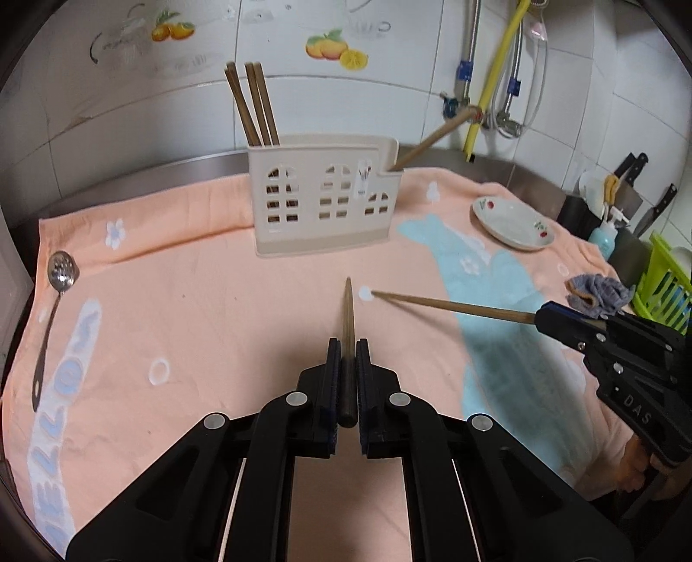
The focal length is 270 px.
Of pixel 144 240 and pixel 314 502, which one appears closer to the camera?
pixel 314 502

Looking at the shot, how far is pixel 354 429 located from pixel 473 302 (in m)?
0.214

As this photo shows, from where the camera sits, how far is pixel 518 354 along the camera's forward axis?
0.246 meters

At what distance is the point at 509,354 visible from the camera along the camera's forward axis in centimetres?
24.6

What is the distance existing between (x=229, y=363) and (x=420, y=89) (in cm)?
49.5

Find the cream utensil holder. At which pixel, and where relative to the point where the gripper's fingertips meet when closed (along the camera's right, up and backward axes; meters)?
(324, 199), offset (-0.028, 0.128, -0.171)

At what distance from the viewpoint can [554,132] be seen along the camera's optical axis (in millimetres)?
417

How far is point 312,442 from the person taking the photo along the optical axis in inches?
2.63

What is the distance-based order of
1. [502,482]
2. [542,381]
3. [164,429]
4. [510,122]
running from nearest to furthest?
[502,482] → [164,429] → [542,381] → [510,122]

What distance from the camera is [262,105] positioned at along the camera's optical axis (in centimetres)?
19.5

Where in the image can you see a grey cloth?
(598, 294)

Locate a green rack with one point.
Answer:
(665, 285)

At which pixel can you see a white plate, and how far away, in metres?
[514,225], 0.477 metres

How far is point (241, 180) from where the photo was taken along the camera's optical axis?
336mm

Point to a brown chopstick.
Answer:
[348, 311]

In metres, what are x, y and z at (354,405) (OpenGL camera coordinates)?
(0.002, -0.042, -0.082)

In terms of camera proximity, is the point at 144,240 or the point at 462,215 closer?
the point at 144,240

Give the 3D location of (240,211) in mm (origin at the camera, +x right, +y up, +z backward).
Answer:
(-155, 97, -352)

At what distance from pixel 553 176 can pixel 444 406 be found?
605mm

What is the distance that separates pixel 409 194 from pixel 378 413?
1.480 ft

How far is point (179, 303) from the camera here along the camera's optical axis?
0.253m

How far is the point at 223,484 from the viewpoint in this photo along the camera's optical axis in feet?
0.164

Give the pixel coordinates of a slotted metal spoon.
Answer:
(60, 276)
